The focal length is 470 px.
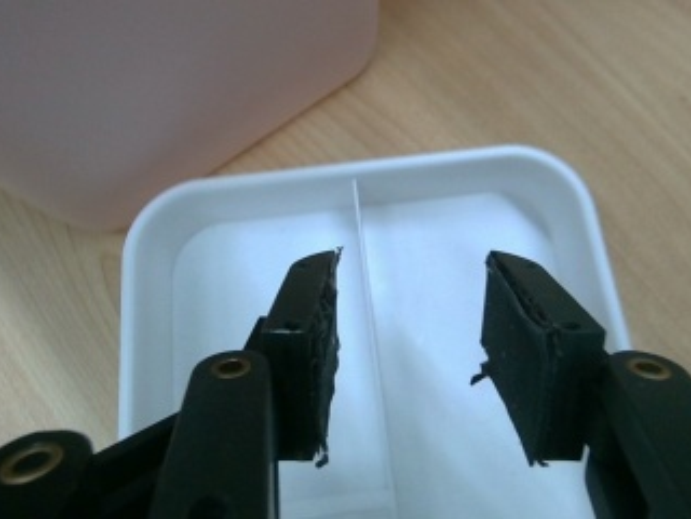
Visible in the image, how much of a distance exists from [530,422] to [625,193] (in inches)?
5.72

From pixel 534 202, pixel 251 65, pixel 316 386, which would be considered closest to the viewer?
pixel 316 386

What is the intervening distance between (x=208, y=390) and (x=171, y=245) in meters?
0.129

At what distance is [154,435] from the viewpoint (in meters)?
0.068

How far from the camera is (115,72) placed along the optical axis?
0.134 meters

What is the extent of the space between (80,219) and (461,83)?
16.2 cm

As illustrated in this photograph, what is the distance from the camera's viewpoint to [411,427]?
0.166 metres

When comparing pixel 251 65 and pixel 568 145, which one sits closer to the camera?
pixel 251 65

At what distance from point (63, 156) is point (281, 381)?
116mm

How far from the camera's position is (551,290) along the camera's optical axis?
8.1 centimetres

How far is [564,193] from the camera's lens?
17.2 centimetres

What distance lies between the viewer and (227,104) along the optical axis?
0.554ft

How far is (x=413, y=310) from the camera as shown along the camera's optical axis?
17.8 cm

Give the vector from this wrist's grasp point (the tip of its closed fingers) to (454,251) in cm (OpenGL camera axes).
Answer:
(2.8, 0.9, -7.1)

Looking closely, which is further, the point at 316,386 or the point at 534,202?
the point at 534,202

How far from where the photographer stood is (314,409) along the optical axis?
0.077m

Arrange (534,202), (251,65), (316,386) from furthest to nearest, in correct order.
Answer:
(534,202) → (251,65) → (316,386)

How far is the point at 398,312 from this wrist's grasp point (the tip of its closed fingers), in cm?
6.8

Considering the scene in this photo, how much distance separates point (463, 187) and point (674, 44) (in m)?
0.123

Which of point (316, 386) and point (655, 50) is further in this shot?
point (655, 50)

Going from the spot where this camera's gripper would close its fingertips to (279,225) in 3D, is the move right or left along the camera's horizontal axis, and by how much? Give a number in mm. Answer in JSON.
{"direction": "left", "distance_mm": 42}

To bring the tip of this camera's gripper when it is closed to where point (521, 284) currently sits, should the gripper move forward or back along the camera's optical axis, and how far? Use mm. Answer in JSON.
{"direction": "back", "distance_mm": 27}

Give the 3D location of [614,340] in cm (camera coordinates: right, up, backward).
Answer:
(8.9, -2.7, -15.0)

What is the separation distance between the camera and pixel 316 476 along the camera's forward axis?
0.540 feet

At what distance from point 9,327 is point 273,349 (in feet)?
0.528

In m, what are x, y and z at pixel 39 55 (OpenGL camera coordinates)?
(-0.074, 0.050, -0.118)

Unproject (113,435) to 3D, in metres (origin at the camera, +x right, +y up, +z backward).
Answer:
(-0.082, -0.063, -0.171)
